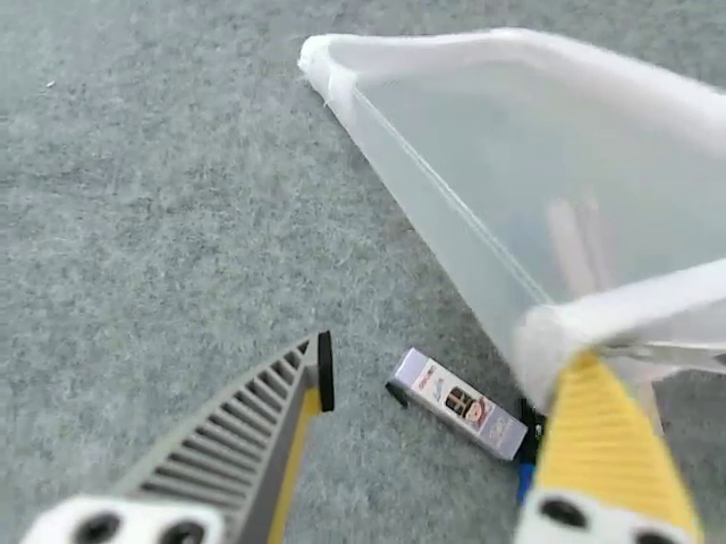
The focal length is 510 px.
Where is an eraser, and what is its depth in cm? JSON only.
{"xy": [420, 376], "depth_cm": 21.2}
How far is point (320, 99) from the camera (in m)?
0.257
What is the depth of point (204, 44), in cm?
25.8
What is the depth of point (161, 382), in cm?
21.6
